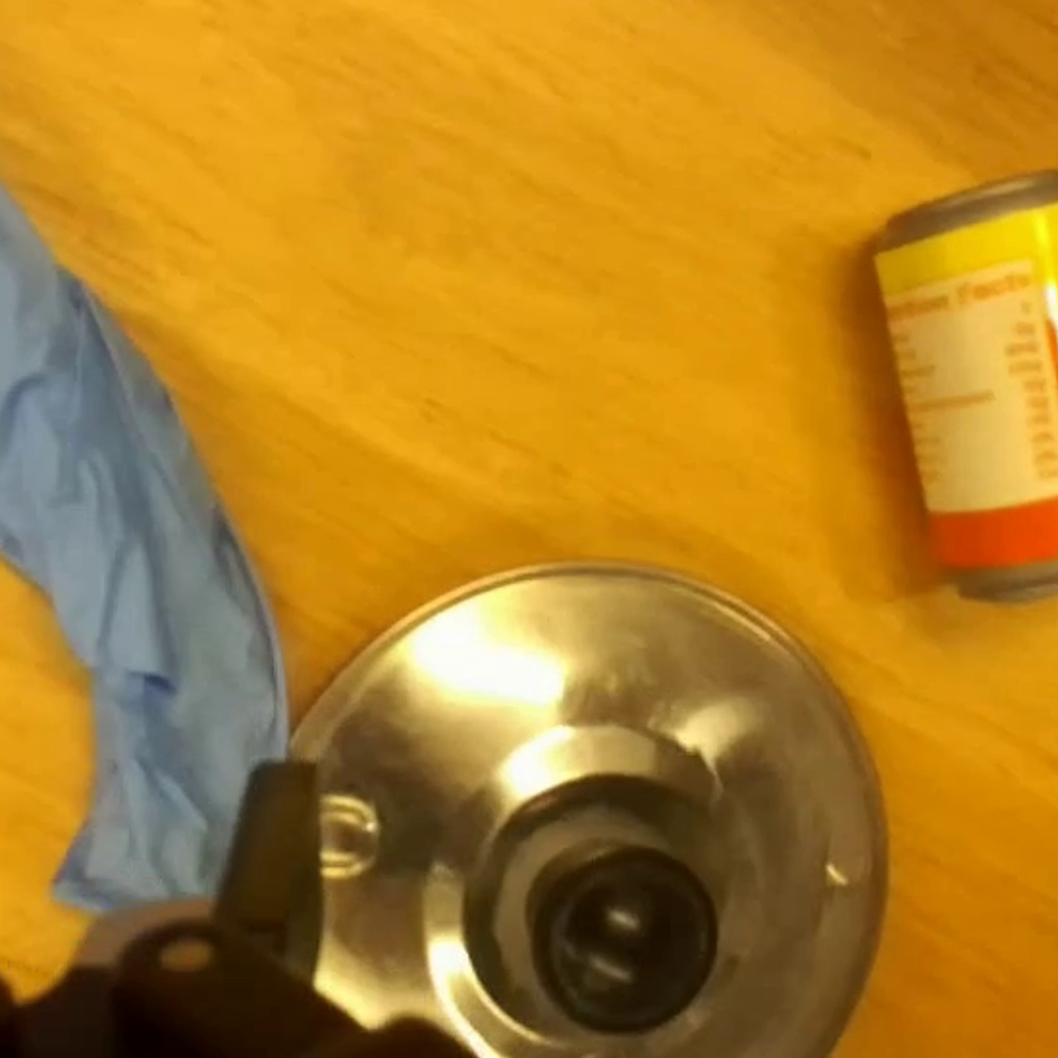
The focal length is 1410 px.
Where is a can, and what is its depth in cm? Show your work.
Pixel: (1008, 388)
Opposite edges: (973, 189), (1057, 593)
Apparent size = √((1057 − 973)² + (593 − 189)²) = 413 px
Real size ≈ 5.5 cm
Depth = focal length × real size ÷ apparent size = 1410 × 5.5 ÷ 413 = 18.8 cm
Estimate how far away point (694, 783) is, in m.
0.197
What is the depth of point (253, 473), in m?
0.193
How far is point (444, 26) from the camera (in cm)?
19.2
